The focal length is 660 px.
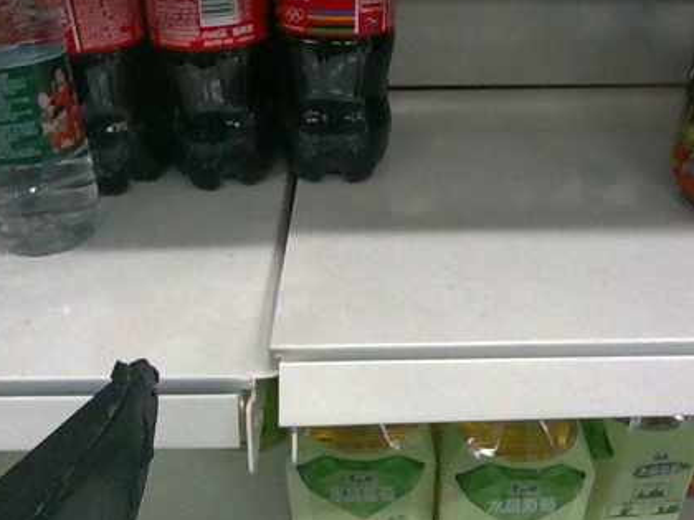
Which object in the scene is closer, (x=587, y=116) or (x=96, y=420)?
(x=96, y=420)

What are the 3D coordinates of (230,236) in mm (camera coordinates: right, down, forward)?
(-73, -15, 414)

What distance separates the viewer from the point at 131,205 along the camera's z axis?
44.8 centimetres

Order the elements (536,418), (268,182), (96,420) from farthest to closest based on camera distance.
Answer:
(268,182)
(536,418)
(96,420)

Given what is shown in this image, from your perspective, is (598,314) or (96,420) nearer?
(96,420)

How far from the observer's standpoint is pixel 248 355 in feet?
1.07

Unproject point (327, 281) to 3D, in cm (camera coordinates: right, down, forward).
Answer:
(-1.0, 1.1, 35.4)

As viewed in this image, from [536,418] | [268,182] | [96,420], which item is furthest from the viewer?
[268,182]

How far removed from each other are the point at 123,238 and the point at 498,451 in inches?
10.27

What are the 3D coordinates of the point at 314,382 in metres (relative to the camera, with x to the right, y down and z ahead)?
(-0.015, 0.055, 0.303)

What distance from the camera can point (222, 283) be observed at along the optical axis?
374mm

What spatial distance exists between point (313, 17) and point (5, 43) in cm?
16.8

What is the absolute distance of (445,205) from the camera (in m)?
0.43

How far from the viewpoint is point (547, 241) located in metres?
0.39

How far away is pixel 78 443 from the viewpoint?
81mm

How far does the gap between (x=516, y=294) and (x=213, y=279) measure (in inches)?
6.57

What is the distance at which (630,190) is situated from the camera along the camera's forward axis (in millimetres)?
439

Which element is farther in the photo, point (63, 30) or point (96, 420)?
point (63, 30)

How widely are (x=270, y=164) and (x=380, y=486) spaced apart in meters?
0.23

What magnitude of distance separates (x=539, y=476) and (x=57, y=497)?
367 millimetres

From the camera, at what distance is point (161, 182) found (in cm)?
47.5

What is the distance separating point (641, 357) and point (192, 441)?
0.711ft

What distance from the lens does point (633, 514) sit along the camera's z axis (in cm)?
44.3
